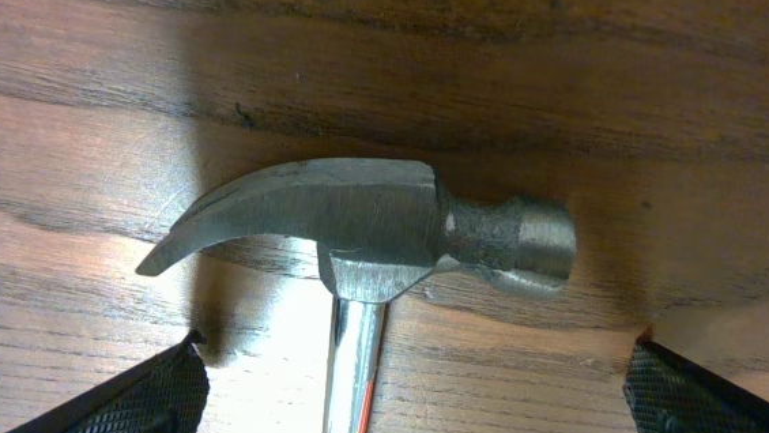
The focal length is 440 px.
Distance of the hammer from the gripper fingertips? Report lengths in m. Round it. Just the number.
0.04
